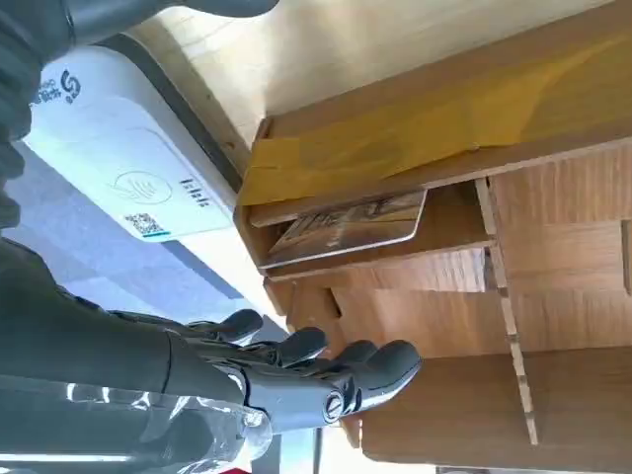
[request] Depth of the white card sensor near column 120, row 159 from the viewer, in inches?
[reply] ~8.5 in
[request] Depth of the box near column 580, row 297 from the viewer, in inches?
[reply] ~8.3 in
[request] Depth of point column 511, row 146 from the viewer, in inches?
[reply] ~5.8 in
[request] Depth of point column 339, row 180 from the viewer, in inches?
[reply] ~6.9 in
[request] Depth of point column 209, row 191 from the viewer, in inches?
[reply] ~9.1 in
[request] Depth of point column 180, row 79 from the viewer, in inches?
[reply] ~8.2 in
